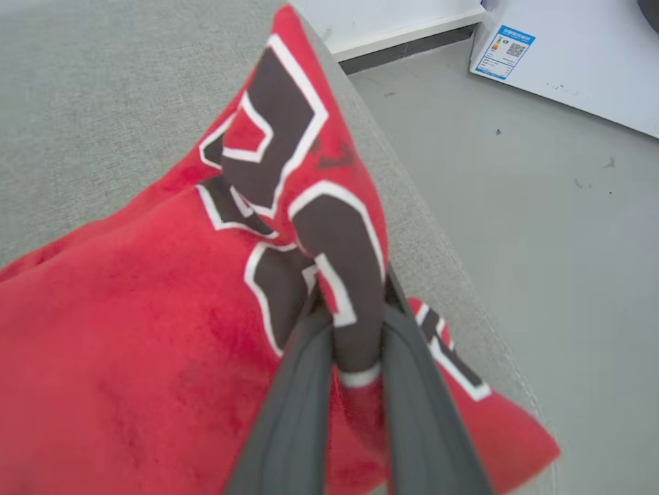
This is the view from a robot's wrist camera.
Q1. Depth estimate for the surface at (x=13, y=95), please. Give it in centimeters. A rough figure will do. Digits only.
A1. 21

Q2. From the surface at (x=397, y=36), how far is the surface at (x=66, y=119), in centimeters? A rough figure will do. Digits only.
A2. 64

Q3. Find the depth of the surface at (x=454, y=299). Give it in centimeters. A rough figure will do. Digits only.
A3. 19

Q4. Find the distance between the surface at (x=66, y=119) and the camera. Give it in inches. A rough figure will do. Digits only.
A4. 8

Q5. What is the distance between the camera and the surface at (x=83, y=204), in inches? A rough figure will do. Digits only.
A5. 7

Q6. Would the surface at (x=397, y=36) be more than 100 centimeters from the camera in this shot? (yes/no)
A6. no

